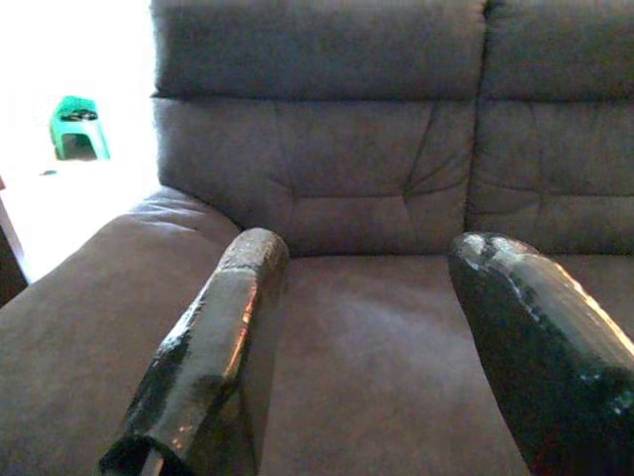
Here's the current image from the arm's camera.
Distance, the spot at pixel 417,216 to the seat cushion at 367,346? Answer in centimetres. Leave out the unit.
34.8

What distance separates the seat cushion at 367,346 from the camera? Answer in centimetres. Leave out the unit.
57.1

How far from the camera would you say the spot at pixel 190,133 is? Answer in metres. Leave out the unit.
0.775

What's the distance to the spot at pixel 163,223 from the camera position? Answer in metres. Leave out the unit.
0.693

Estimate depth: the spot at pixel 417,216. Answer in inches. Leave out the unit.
32.4

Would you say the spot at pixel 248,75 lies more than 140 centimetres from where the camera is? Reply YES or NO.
NO

